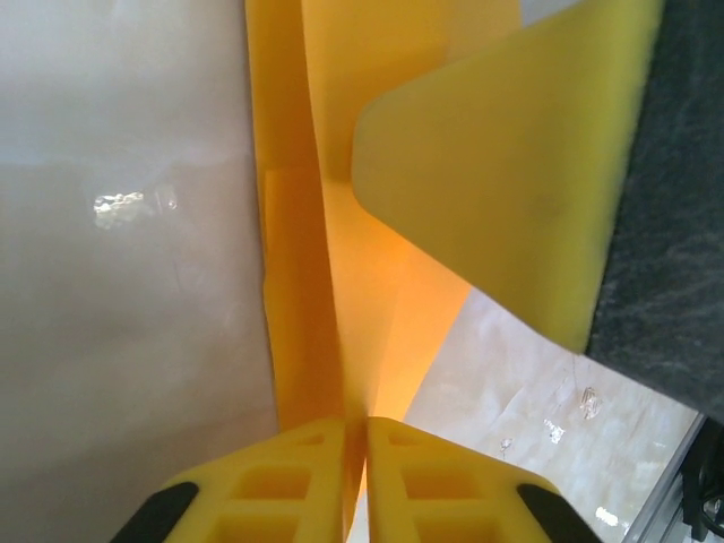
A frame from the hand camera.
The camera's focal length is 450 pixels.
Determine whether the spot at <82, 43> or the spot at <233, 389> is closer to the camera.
The spot at <82, 43>

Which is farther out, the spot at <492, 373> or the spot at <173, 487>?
The spot at <492, 373>

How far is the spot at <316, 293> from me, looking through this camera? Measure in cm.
9.2cm

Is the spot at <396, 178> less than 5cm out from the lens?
No

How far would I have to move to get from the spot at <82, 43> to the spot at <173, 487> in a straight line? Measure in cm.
6.8cm

